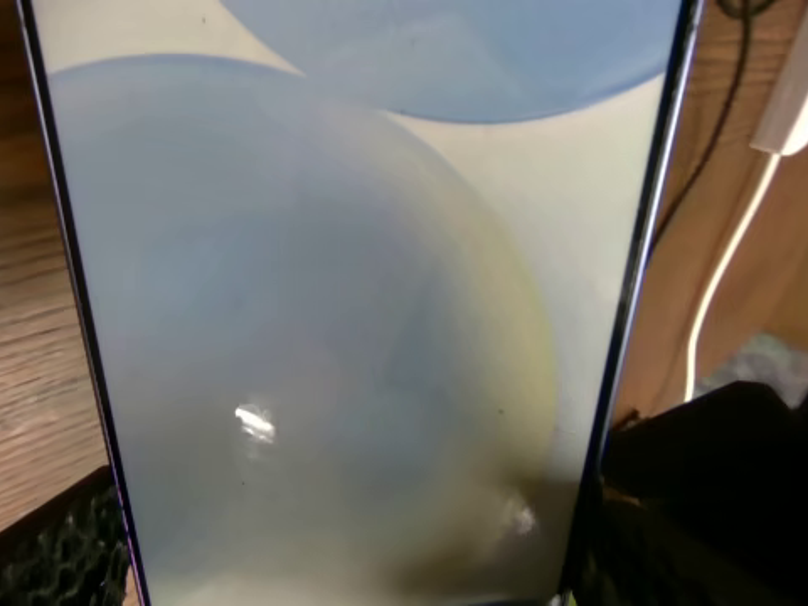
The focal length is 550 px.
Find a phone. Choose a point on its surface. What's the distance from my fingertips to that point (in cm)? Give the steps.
Where the fingertips would meet: at (356, 497), depth: about 9.5 cm
Phone: at (357, 170), depth: about 6.6 cm
Ahead = object depth - fingertip depth = 6.6 - 9.5 = -2.9 cm
Right of the fingertips: about 0.1 cm
Down from the fingertips: about -5.0 cm
Straight-line distance = sqrt(ahead^2 + right^2 + down^2) = sqrt((-2.9)^2 + 0.1^2 + (-5.0)^2) = 5.8 cm
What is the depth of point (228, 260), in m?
0.07
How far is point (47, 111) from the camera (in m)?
0.06
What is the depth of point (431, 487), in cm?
8.3
